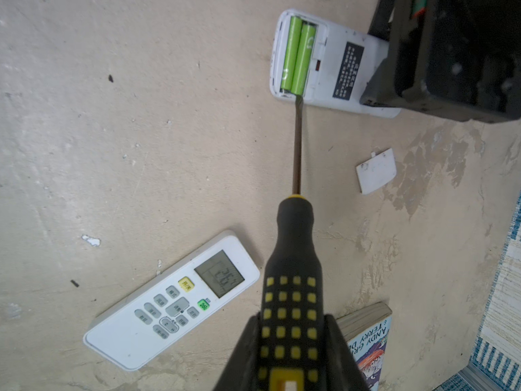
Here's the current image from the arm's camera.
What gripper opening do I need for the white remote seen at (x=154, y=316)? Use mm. 55
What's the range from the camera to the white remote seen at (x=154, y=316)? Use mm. 183
